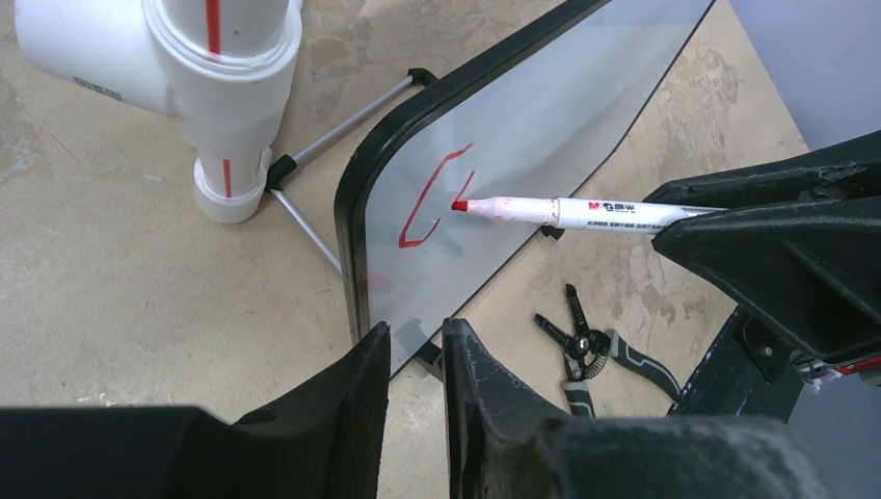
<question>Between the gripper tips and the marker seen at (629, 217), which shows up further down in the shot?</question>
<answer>the gripper tips</answer>
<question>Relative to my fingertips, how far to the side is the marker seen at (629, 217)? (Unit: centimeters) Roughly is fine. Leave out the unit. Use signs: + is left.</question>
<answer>-7</answer>
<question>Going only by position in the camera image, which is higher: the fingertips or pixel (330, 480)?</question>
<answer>the fingertips</answer>
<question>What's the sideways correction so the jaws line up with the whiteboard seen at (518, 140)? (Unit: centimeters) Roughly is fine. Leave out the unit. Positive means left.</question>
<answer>-3</answer>
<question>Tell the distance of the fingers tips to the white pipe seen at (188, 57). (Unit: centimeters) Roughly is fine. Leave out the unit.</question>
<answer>10</answer>
